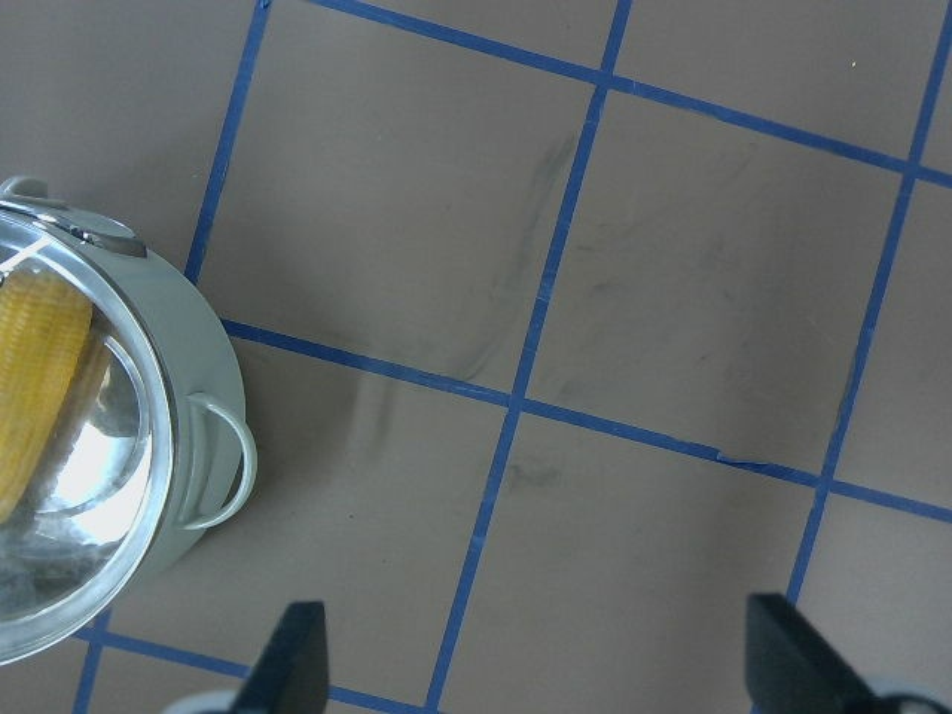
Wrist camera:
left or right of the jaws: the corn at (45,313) left
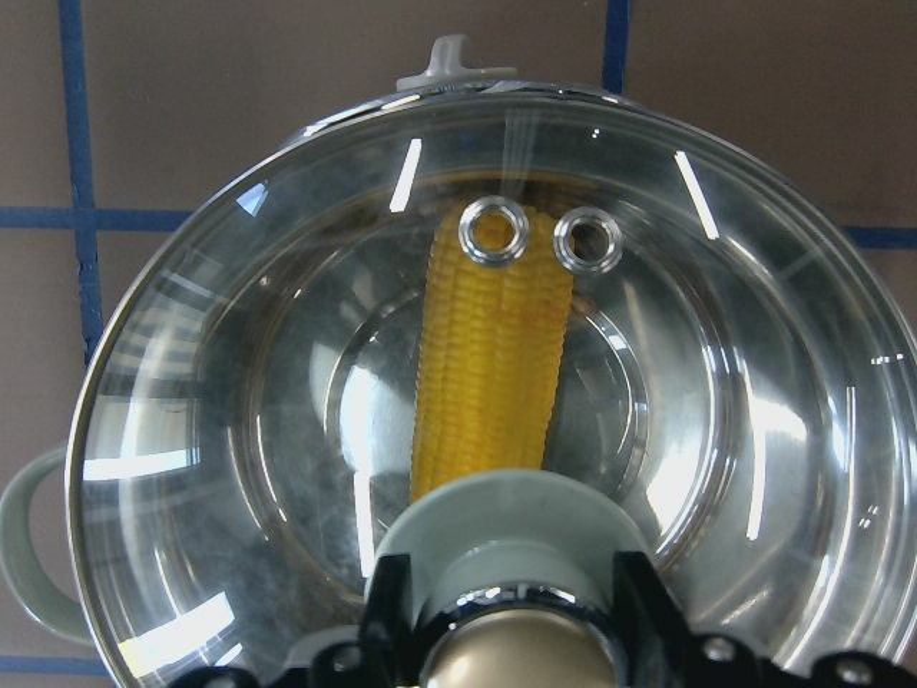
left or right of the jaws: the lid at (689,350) right
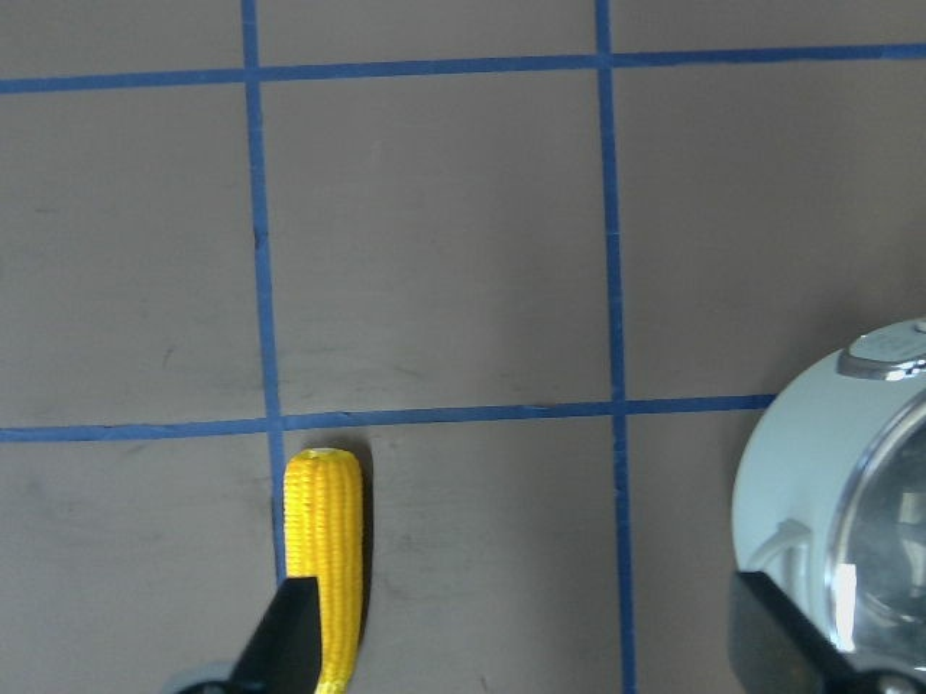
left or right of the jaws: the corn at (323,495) left
